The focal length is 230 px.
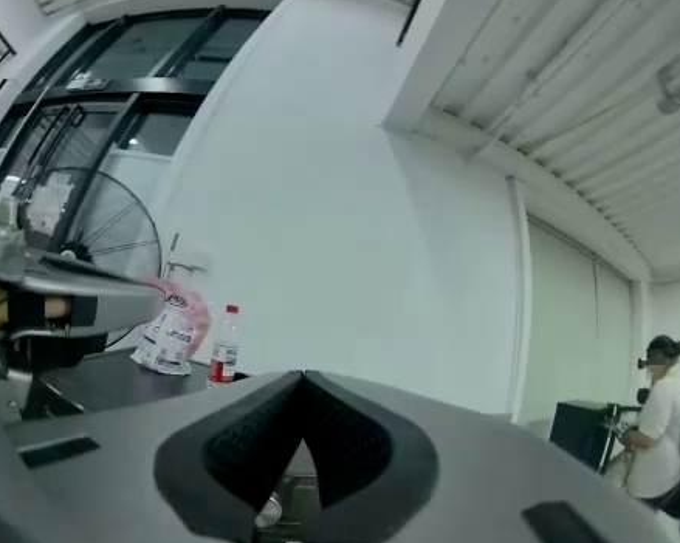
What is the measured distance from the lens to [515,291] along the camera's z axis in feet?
4.638

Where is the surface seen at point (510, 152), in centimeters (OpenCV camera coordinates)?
(136.1, -90.4, 153.2)

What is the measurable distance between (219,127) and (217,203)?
512 millimetres

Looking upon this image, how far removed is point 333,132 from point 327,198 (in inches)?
18.29

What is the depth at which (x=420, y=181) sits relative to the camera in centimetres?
135.0

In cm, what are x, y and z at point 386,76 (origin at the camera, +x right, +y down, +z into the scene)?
(40.0, -148.3, 147.3)

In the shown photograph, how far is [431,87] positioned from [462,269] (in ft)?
3.399

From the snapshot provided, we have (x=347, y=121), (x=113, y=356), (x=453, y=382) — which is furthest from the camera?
(x=347, y=121)

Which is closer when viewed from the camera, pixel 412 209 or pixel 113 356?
pixel 113 356

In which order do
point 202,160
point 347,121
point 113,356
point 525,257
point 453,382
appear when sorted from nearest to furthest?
1. point 113,356
2. point 202,160
3. point 453,382
4. point 347,121
5. point 525,257

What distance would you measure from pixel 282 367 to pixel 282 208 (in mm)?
764

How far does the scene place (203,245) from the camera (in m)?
0.990

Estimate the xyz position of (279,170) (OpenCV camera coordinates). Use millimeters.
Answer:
(-311, -534, 1142)

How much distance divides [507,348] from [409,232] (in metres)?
0.979

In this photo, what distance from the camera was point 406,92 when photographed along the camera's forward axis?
1.107 metres

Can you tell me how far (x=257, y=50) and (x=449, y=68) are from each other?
140.0 centimetres

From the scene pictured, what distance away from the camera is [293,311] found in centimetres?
104.5

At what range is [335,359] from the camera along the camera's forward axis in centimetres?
105.4

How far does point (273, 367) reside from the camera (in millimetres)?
985

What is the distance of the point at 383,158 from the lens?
1.314m

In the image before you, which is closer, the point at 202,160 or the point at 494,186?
the point at 202,160

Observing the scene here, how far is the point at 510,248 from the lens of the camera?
4.818 feet
